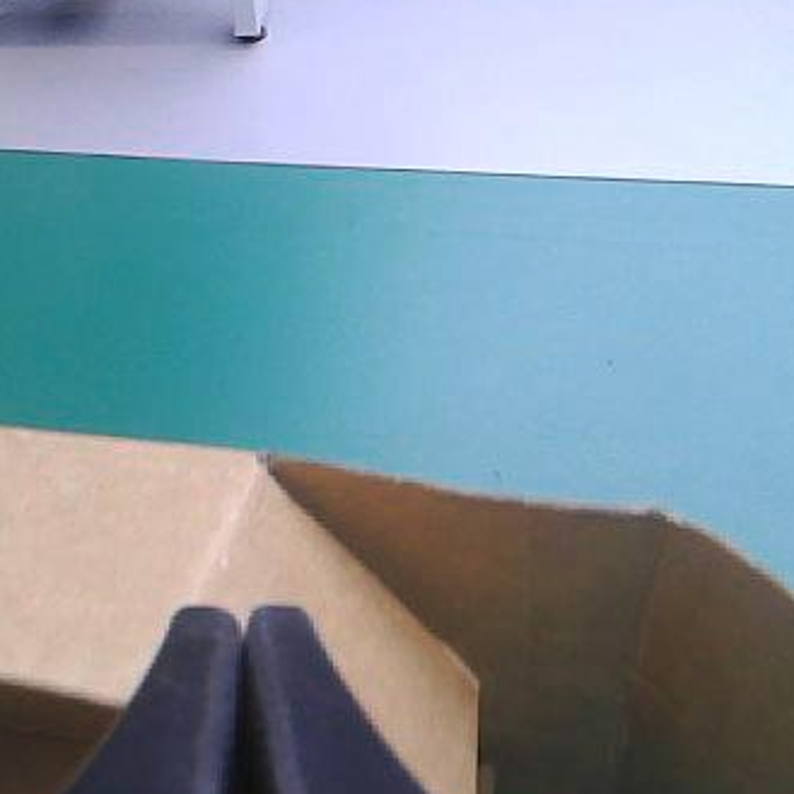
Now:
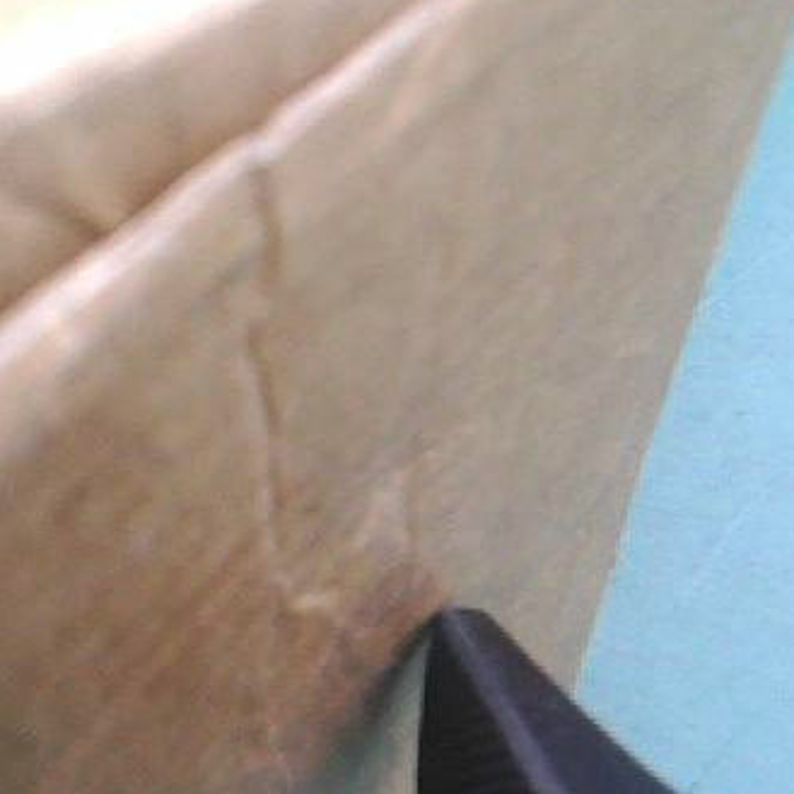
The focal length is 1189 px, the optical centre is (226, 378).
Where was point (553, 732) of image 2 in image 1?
on the gripper
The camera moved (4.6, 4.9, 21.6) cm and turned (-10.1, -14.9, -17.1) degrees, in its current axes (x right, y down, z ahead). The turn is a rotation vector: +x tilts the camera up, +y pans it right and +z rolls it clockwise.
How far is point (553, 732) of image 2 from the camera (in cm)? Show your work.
Match in image 1: it moves with the camera, so can't triangulate
Depth by eye ≈ 9.3 cm
